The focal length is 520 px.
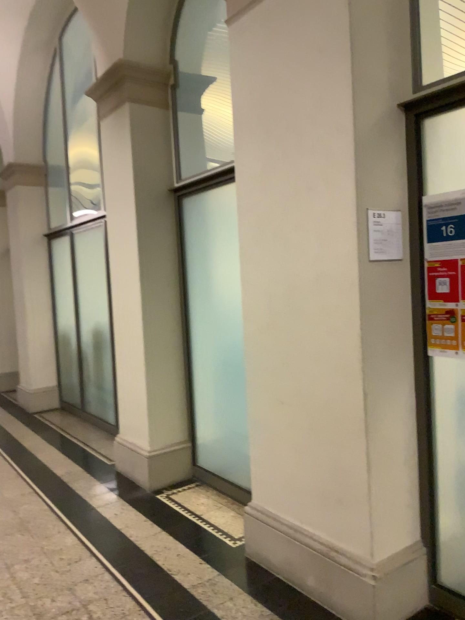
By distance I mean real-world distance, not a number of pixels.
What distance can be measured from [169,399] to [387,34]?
275 cm

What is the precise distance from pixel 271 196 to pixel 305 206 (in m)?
0.24

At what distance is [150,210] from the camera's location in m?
3.84

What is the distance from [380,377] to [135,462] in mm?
2356

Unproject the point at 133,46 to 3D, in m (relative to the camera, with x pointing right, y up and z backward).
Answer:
(-0.72, 1.88, -3.77)

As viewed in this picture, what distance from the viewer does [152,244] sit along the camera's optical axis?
383cm

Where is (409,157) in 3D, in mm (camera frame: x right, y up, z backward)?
(757, 621, -2197)

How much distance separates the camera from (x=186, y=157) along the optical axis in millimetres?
3971

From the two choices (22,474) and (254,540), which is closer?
(254,540)

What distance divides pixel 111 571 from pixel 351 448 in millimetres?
1455

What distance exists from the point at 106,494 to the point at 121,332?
3.93ft

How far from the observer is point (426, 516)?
2270 mm

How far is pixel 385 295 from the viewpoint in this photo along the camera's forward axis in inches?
85.2

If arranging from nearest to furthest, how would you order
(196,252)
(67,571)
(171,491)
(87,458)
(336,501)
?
(336,501) → (67,571) → (171,491) → (196,252) → (87,458)

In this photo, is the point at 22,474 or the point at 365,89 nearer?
the point at 365,89

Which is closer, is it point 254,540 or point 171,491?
point 254,540

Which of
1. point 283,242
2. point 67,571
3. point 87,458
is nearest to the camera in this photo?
point 283,242

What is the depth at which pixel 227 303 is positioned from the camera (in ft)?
11.5

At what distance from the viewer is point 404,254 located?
2.21 metres

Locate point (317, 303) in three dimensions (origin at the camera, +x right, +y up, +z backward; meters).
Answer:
(0.38, 0.00, -2.30)

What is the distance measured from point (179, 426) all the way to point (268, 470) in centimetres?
139

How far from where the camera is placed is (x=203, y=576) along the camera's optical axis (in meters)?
2.59

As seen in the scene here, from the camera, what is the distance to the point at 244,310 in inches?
106
